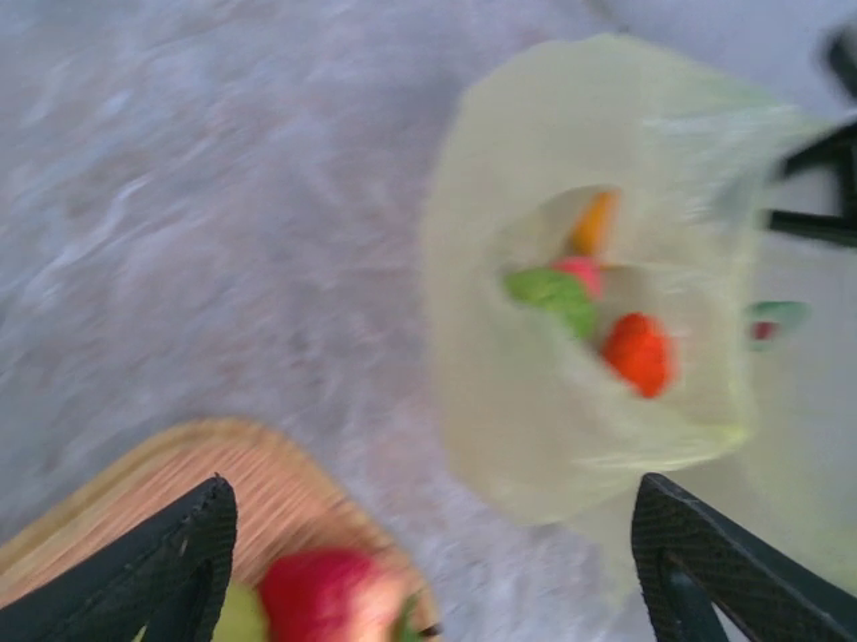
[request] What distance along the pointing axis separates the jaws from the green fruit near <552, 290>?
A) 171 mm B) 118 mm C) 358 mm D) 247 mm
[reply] D)
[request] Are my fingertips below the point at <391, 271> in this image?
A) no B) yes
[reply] B)
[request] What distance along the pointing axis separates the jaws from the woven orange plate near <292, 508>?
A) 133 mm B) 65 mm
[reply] A)
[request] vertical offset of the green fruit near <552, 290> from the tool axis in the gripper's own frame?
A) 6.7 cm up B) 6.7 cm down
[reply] B)
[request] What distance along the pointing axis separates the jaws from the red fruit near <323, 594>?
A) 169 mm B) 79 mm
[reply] B)
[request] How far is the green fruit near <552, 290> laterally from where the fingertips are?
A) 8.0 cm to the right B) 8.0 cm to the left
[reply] A)
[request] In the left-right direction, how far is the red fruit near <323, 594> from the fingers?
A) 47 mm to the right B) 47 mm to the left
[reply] B)
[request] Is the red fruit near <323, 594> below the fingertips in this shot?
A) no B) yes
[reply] B)
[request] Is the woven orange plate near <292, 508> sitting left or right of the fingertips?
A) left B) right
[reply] A)
